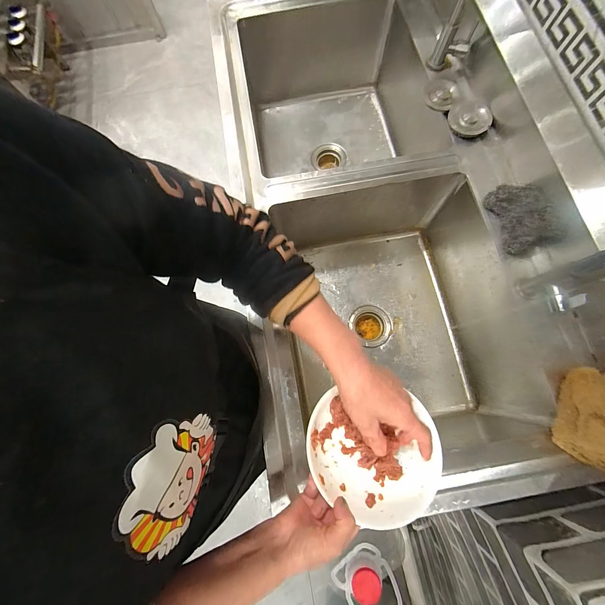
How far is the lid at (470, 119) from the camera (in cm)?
57.4
